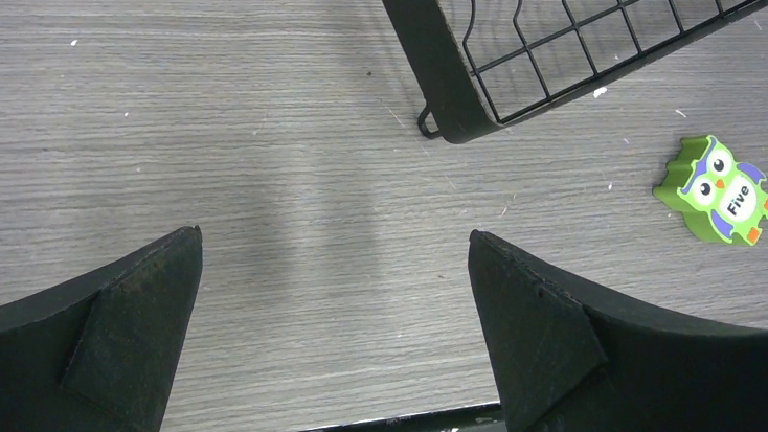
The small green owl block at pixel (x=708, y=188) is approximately 69 mm in width.
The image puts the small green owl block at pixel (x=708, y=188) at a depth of 287 mm.
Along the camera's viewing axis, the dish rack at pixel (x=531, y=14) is 287 mm out.
